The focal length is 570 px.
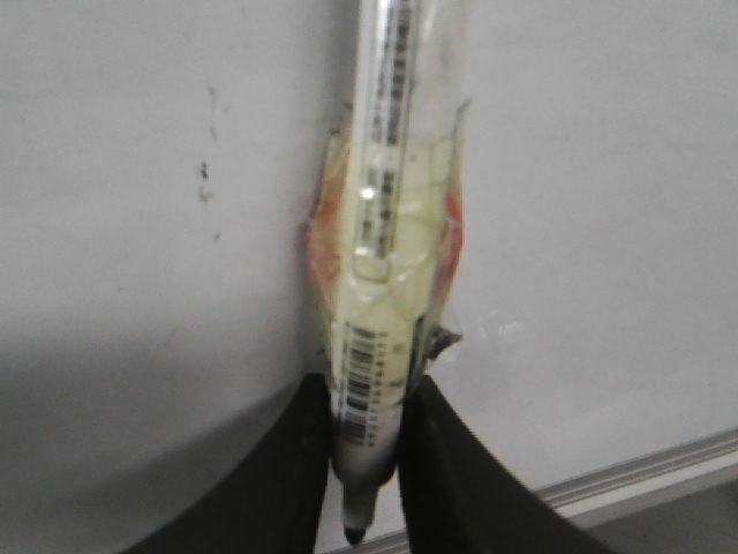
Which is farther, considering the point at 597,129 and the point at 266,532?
the point at 597,129

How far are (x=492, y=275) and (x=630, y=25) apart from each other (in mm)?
54

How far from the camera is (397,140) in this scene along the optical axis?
0.079 metres

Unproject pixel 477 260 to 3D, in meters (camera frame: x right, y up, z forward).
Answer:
(0.023, -0.001, 0.119)

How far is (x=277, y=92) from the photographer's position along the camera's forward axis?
93 millimetres

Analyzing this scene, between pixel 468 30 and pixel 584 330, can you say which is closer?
pixel 468 30

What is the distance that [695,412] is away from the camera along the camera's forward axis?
0.544ft

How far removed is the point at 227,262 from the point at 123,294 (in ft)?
0.061

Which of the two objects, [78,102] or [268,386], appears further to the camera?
[268,386]

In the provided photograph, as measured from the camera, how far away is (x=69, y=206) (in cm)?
9.2

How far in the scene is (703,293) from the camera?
14.3 centimetres

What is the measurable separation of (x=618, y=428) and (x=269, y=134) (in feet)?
0.416

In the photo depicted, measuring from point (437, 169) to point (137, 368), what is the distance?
69 mm

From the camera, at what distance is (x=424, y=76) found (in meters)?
0.077

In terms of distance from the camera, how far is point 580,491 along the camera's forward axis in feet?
0.547

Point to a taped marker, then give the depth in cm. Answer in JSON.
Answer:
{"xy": [375, 300], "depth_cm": 8.7}

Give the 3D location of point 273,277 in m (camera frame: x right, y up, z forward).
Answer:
(-0.018, -0.004, 0.108)

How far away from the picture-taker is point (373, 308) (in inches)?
3.43
